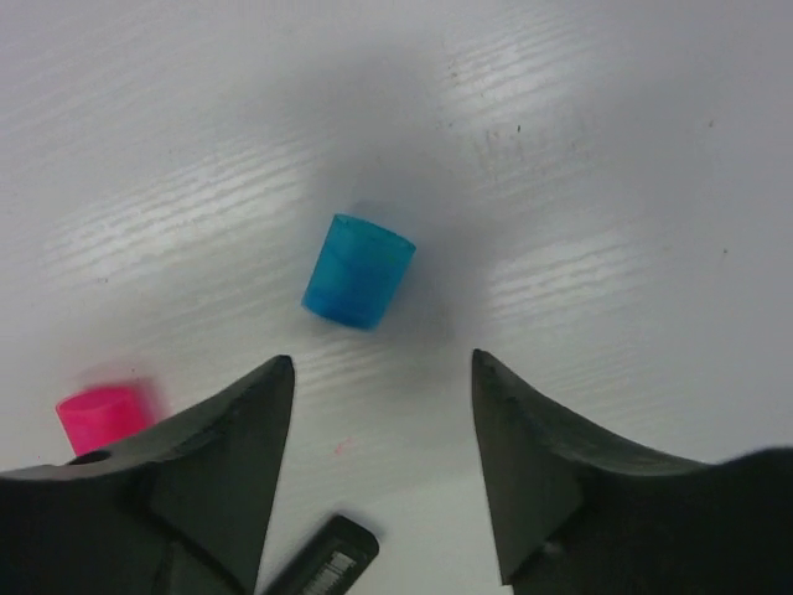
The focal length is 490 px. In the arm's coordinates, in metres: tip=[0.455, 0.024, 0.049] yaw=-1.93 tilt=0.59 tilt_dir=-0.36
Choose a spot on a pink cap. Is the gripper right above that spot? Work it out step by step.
Pink cap: pixel (97, 415)
Going straight down, the gripper lands at: (383, 340)
Gap right in the image ≈ -0.095 m
Gap up in the image ≈ -0.021 m
Image right, in the arm's axes = (cos(yaw), sin(yaw)) = (cos(-1.93), sin(-1.93)) = (-0.352, -0.936)
Image up, in the arm's axes = (-sin(yaw), cos(yaw)) = (0.936, -0.352)
Move = gap right × image right + gap up × image up = -0.095 × (-0.352, -0.936) + (-0.021) × (0.936, -0.352) = (0.014, 0.096) m
Target = tip + move = (0.455, 0.024) + (0.014, 0.096) = (0.469, 0.120) m
Distance to move = √(0.014² + 0.096²) = 0.097 m
Lined up (within 0.02 m)? 0.097 ≥ 0.02, so no
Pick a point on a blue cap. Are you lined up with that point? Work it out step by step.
Blue cap: pixel (364, 259)
Going straight down, the gripper lands at: (383, 340)
Gap right in the image ≈ -0.004 m
Gap up in the image ≈ 0.031 m
Image right, in the arm's axes = (cos(yaw), sin(yaw)) = (cos(-1.93), sin(-1.93)) = (-0.352, -0.936)
Image up, in the arm's axes = (-sin(yaw), cos(yaw)) = (0.936, -0.352)
Move = gap right × image right + gap up × image up = -0.004 × (-0.352, -0.936) + 0.031 × (0.936, -0.352) = (0.030, -0.007) m
Target = tip + move = (0.455, 0.024) + (0.030, -0.007) = (0.485, 0.017) m
Distance to move = √(0.030² + (-0.007)²) = 0.031 m
Lined up (within 0.02 m)? 0.031 ≥ 0.02, so no
